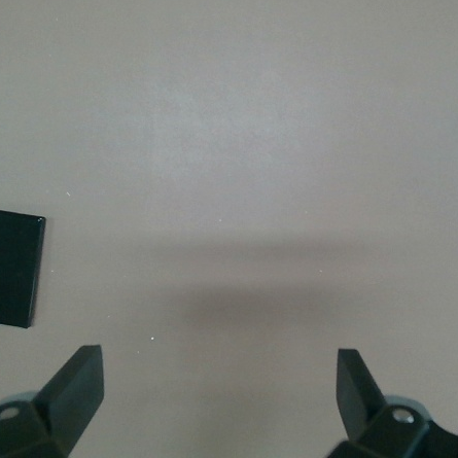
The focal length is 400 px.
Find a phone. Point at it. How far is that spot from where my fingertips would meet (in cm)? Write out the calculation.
Where the fingertips would meet: at (224, 357), depth ~ 16.4 cm
Phone: at (13, 249), depth ~ 54.0 cm
Ahead = object depth - fingertip depth = 54.0 - 16.4 = 37.6 cm
Right of the fingertips ~ -31.3 cm
Down from the fingertips ~ -0.9 cm
Total distance = sqrt(ahead**2 + right**2 + down**2) = sqrt(37.6**2 + (-31.3)**2 + (-0.9)**2) = 48.9 cm
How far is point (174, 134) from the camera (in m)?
0.54
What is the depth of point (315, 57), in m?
0.54
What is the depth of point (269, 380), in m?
0.58
